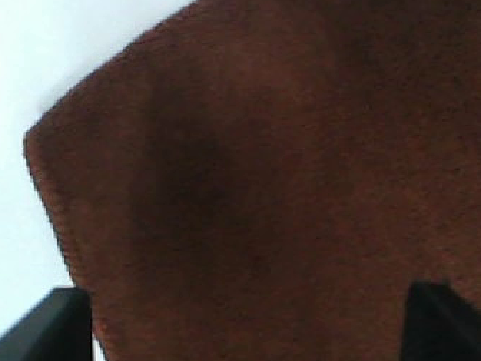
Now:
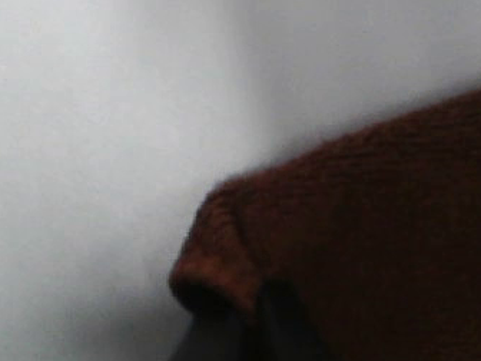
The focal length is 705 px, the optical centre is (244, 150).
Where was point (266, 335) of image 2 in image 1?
on the gripper
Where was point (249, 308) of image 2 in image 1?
on the gripper
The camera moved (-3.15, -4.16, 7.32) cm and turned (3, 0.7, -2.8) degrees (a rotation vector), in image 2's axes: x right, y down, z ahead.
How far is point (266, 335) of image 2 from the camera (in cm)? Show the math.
Match in image 1: it moves with the camera, so can't triangulate
Depth: about 9.8 cm
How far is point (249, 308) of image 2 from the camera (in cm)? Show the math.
Match in image 1: it moves with the camera, so can't triangulate
Depth: about 10.6 cm
